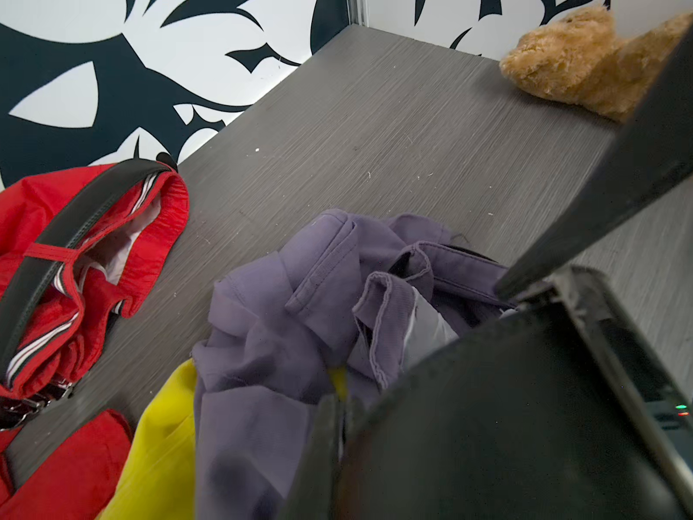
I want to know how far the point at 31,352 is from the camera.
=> The range from the camera to the point at 31,352 is 26 centimeters.
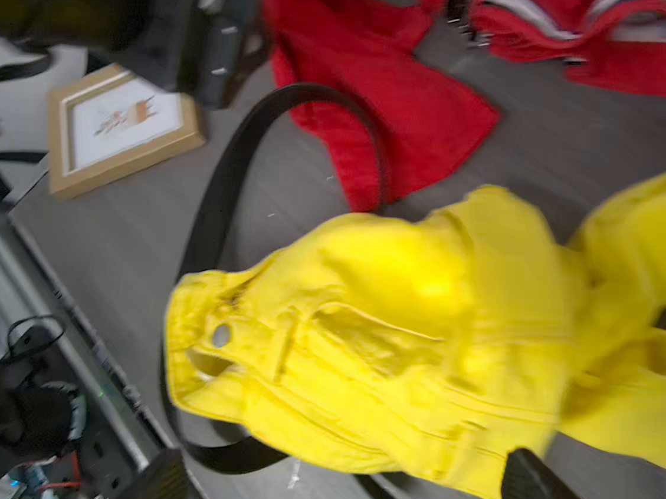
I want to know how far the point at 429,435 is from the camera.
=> The range from the camera to the point at 429,435 is 25 centimeters.
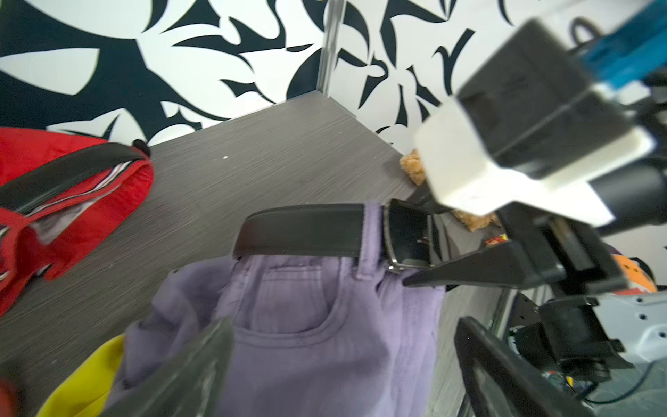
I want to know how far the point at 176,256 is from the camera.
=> The range from the camera to the point at 176,256 is 37 centimeters.
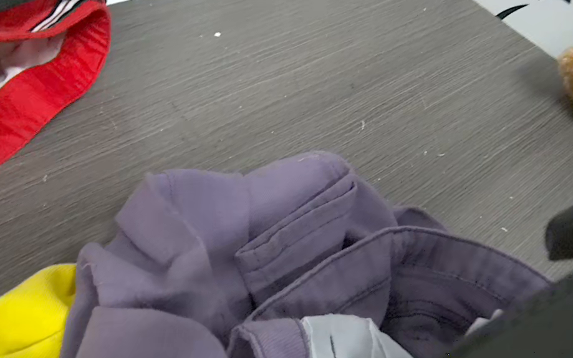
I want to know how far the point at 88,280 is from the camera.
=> The range from the camera to the point at 88,280 is 22 centimeters.
